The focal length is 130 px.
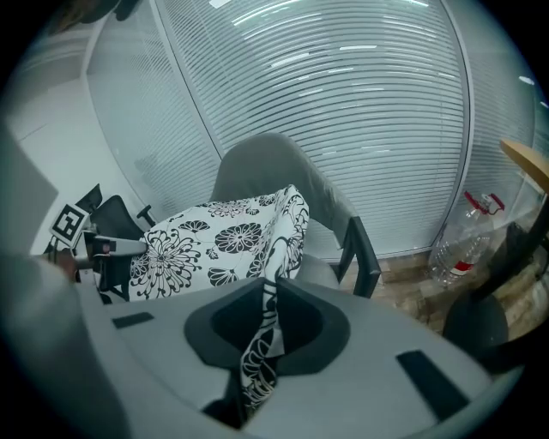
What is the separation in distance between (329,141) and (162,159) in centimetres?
86.9

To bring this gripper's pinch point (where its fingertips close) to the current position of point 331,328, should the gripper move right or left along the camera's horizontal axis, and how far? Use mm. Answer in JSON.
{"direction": "right", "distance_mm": 31}

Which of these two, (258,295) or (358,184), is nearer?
(258,295)

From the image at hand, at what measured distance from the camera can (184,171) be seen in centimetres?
60.8

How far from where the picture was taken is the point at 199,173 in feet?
1.968

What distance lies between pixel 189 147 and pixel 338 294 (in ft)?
2.412

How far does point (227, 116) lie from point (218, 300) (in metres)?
0.554

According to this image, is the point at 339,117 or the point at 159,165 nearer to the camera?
the point at 339,117

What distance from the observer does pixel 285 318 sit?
8.6cm

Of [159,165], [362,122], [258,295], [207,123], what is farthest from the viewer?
[159,165]

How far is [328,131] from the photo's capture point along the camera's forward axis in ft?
1.182

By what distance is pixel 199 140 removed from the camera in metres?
0.477

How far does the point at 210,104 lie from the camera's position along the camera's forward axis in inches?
14.40

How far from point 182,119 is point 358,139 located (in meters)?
0.711

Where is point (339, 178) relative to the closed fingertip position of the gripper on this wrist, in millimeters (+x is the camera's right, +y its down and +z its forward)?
(254, -202, 352)

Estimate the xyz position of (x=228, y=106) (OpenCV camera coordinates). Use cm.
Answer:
(-16.6, -39.8, 36.7)

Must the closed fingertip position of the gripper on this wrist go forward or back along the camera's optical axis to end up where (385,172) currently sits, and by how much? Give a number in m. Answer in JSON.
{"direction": "forward", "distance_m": 0.278}

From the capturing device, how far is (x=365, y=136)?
13.05 inches

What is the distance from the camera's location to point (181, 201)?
0.790 meters

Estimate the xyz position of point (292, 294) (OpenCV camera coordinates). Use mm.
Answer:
(11, 51, 78)

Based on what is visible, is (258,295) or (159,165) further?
(159,165)

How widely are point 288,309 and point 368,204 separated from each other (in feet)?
1.904

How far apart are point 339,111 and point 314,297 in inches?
18.72

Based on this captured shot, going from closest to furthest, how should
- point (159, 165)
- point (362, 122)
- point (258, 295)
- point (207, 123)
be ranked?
point (258, 295), point (362, 122), point (207, 123), point (159, 165)

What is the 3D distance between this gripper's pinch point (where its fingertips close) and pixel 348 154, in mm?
472

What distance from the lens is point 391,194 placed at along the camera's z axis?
0.427 metres

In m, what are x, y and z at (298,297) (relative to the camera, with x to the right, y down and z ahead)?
(0.014, 0.050, 0.073)
